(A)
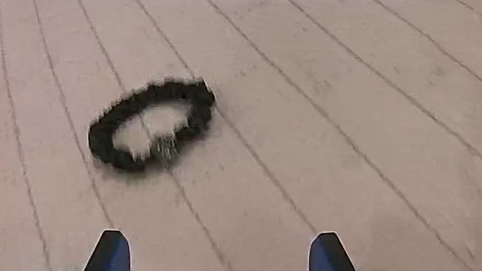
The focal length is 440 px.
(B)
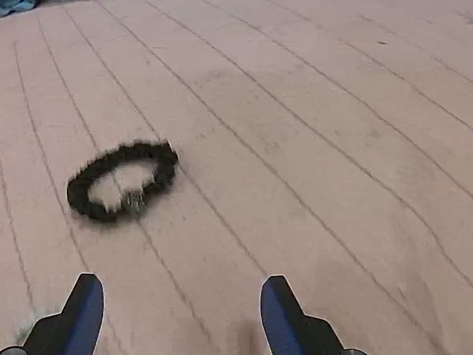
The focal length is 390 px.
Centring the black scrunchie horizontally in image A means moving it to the right.
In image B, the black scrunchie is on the left.
